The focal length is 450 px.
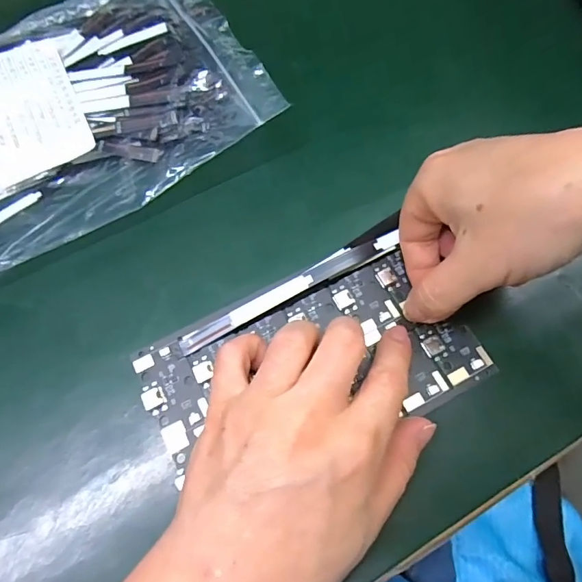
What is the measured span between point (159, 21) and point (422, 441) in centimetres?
23.1

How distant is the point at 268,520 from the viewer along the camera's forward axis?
132 mm

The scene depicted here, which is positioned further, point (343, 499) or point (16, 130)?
point (16, 130)

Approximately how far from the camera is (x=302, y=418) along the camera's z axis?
13.7cm

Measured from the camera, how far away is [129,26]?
0.23 m

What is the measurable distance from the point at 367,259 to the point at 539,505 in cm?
29.8

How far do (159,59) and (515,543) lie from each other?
1.328 ft

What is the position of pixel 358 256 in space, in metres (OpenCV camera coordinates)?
(0.030, -0.015, 0.198)

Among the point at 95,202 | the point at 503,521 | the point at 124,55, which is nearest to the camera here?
the point at 95,202

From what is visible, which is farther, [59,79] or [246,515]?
[59,79]

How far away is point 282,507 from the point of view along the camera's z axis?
13.2 cm

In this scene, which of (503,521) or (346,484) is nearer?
(346,484)

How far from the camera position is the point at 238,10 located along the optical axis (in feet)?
0.90

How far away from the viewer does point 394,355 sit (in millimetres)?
168

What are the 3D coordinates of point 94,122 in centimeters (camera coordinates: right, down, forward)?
(-9.7, -8.3, 21.9)

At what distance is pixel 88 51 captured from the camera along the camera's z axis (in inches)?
9.08

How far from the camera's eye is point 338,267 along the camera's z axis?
0.20 m

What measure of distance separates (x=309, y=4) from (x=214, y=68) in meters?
0.12

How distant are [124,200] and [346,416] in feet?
0.47

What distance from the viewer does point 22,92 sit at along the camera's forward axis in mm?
223

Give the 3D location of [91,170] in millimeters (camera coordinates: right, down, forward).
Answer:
(-96, -58, 214)

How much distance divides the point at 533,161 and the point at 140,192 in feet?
0.53

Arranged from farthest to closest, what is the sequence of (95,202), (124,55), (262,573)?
(124,55)
(95,202)
(262,573)
